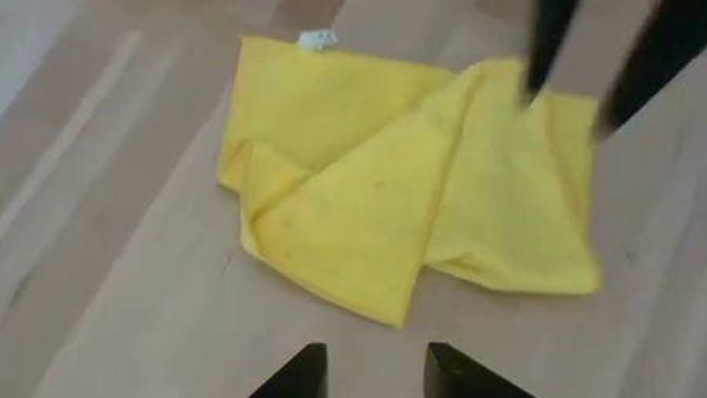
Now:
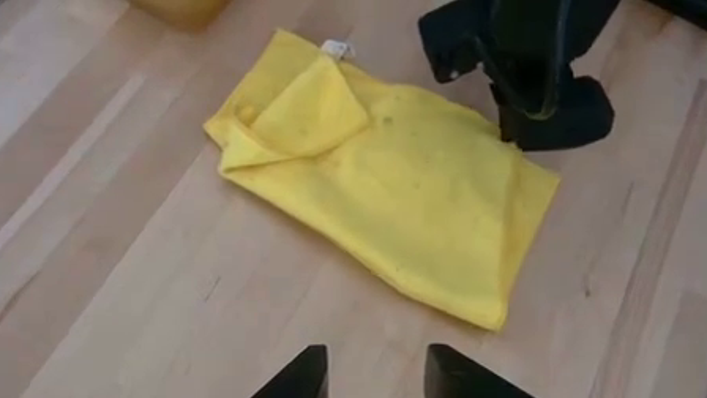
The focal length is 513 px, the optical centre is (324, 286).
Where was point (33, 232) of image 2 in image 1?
[38, 212]
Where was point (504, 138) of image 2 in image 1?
[533, 85]
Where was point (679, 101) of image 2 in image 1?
out of view
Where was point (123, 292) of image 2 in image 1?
[134, 272]
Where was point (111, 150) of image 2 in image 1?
[112, 118]
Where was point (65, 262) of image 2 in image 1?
[73, 243]
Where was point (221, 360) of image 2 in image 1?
[239, 340]
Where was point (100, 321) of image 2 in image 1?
[112, 303]
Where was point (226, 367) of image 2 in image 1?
[244, 347]
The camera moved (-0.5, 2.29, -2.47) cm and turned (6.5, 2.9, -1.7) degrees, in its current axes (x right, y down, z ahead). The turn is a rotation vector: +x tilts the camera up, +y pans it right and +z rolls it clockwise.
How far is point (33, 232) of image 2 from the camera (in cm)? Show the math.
Match in image 1: (38, 212)
Lens distortion: small
Without the rotation = (38, 212) rotated by (-6.5, -2.9, 1.7) degrees = (8, 260)
Disparity in y = 260 - 232 = 28 px
Pixels from centre = 260 - 286 = -26 px
Depth = (focal length * move down - pixels from centre * move ahead) / disparity = (513 * 2.29 - (-26) * (-2.47)) / 28 = (1174.77 - 64.22) / 28 = 1110.55 / 28 = 39.7 cm
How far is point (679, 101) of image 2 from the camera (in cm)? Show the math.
Match in image 1: out of view, so can't triangulate
Depth by eye ≈ 50.3 cm
